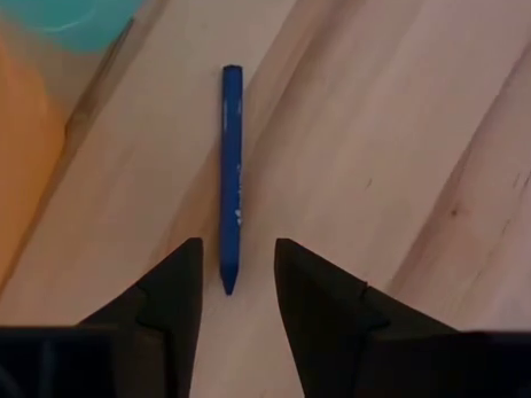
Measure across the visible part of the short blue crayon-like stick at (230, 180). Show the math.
Actual size ≈ 8.7 cm
Opposite edges: (229, 295), (233, 66)
Apparent size = sqrt((233 - 229)^2 + (295 - 66)^2) = 229 px
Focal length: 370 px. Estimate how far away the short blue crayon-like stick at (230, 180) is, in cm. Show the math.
Distance from the camera = focal length * actual size / apparent size = 370 * 8.7 / 229 = 14.1 cm
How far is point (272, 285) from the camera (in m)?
0.149
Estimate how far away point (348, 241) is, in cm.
15.1
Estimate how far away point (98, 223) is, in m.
0.142
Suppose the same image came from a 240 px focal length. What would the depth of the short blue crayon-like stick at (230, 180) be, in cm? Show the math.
Distance from the camera = focal length * actual size / apparent size = 240 * 8.7 / 229 = 9.1 cm
